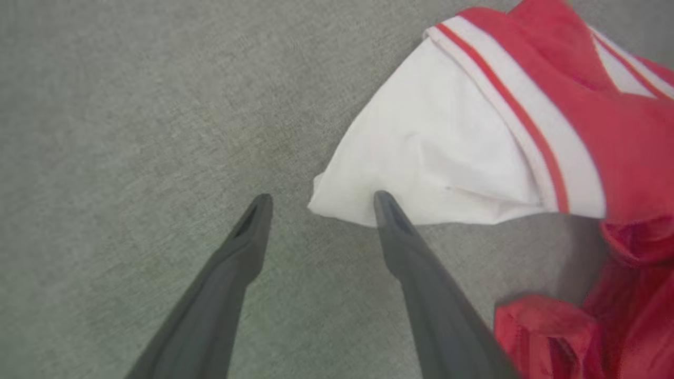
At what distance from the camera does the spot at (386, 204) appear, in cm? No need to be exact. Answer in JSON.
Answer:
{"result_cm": 9}
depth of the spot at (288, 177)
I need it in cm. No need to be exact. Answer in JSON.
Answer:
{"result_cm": 12}
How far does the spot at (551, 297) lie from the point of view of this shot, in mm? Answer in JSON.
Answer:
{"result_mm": 132}
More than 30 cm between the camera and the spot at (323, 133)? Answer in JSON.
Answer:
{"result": false}
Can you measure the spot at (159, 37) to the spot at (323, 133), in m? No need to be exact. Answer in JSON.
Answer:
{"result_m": 0.10}
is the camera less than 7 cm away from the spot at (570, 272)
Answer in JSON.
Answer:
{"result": false}
